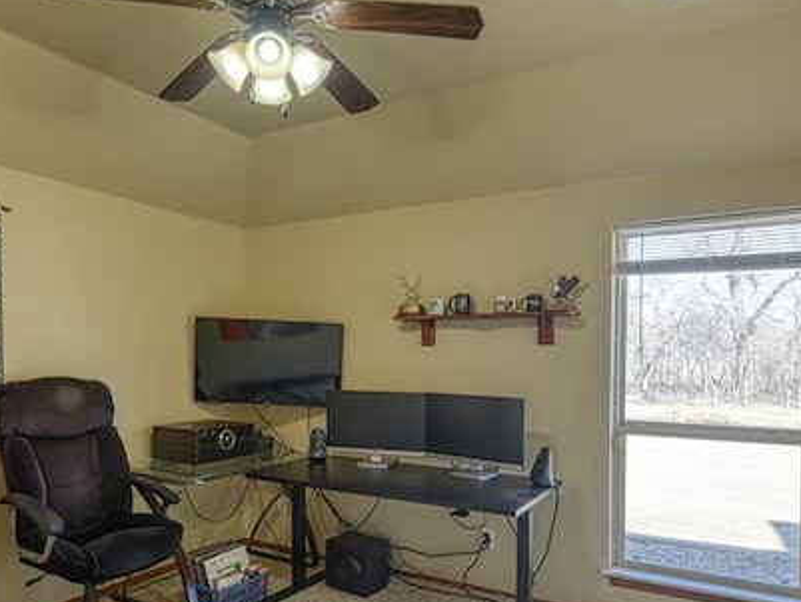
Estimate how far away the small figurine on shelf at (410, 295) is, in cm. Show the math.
Edge pixels: (404, 276), (404, 316)
Actual size ≈ 24.7 cm
Apparent size = 316 - 276 = 40 px
Focal length ≈ 640 px
Depth = focal length × actual size / apparent size = 640 × 24.7 / 40 = 395.2 cm
